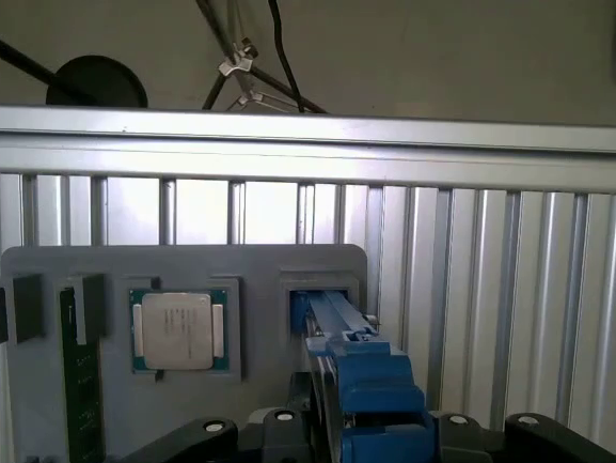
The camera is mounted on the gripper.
> An instruction says 'move ___ from the square silver chip at (x=176, y=318) to reach the blue bracket' in the camera's view. Which word would make it wrong, left or right?
left
> Suppose a sheet of paper hides the photo's right half. Would most of the square silver chip at (x=176, y=318) be hidden?
no
